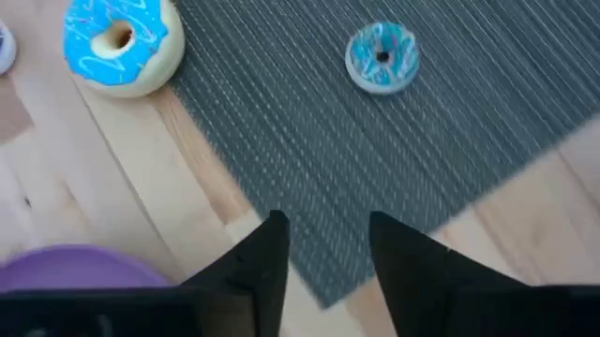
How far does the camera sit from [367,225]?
20.8 centimetres

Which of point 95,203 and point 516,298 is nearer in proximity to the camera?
point 516,298

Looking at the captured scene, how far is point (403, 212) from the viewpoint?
0.682 feet

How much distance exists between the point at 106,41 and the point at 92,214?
12.3 centimetres

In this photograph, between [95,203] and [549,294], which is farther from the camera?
[95,203]

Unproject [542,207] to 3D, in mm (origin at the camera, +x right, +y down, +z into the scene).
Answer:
(160, 25, 203)

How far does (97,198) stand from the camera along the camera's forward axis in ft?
0.728

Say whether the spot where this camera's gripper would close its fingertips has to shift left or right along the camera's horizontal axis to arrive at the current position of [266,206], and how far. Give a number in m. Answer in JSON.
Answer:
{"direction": "left", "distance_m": 0.037}

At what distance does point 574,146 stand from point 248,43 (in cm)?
23.8

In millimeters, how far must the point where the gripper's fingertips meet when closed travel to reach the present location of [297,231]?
105

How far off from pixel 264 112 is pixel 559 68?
0.208 meters

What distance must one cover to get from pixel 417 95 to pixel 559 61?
3.97 inches

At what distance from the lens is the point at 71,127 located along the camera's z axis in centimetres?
22.8

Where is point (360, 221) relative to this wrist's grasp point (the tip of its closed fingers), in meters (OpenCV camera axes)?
(0.028, 0.016, 0.100)

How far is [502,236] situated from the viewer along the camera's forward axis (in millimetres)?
202

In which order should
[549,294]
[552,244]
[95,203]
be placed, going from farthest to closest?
[95,203]
[552,244]
[549,294]

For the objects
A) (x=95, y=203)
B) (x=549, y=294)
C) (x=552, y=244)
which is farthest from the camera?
(x=95, y=203)

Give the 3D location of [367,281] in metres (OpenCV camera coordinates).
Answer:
(0.043, 0.074, 0.205)

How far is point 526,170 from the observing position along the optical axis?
0.675ft

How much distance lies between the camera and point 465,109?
0.212 metres

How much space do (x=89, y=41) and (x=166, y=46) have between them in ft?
0.171

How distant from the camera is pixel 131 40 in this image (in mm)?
202

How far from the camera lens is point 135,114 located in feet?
0.742

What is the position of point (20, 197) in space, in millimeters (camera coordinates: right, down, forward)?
(-212, 20, 226)

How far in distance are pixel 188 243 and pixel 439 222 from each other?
0.570 ft

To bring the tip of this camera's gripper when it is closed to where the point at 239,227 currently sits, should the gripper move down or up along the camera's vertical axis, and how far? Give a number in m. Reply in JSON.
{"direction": "down", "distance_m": 0.021}

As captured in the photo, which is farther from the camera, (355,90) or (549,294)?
(355,90)
